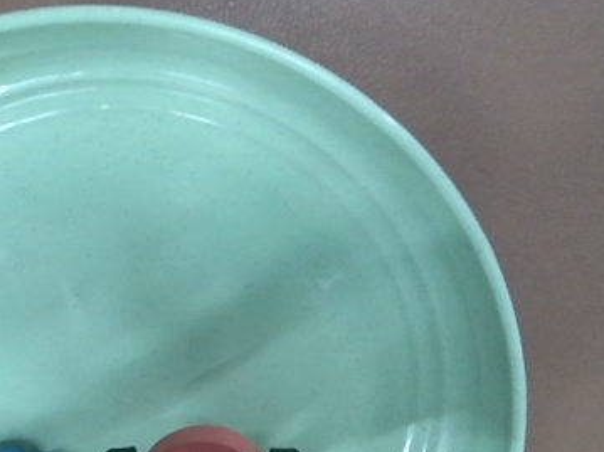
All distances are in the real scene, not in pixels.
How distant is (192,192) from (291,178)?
2.5 centimetres

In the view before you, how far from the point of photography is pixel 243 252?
0.17 metres

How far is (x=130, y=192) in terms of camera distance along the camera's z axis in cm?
16.2

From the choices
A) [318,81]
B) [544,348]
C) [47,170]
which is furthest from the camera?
[544,348]

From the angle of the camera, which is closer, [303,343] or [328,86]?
[328,86]

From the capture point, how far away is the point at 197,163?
0.16m

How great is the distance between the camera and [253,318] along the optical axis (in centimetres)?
17.1

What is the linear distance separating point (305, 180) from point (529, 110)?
0.198 feet

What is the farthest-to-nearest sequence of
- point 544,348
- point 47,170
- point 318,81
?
1. point 544,348
2. point 47,170
3. point 318,81

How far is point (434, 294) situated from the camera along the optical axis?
164 millimetres

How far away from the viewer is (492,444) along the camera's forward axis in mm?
161

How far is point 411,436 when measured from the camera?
6.87 inches

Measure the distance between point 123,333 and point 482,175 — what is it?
10.2 cm

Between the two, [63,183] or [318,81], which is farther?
[63,183]

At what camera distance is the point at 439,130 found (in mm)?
171

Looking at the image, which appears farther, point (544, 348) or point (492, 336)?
point (544, 348)

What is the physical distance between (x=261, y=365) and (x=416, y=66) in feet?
0.28

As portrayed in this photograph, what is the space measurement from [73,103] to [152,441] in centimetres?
9.2

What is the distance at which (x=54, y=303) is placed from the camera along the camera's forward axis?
165 mm

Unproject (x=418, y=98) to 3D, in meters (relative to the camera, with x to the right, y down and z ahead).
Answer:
(0.029, -0.032, 0.169)

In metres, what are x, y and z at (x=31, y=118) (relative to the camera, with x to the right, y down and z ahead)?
(-0.066, -0.026, 0.154)

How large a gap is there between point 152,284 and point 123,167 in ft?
0.10

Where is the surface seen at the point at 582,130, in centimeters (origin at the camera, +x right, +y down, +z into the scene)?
(7.2, -2.4, 17.4)
